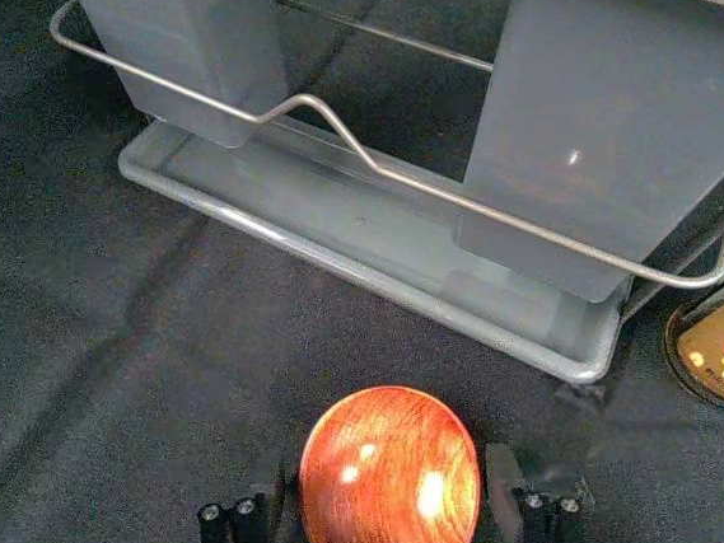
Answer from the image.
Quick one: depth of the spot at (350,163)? 238 mm
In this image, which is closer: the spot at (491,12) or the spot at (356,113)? the spot at (356,113)
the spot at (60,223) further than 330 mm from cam no
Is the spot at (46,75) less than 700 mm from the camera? yes
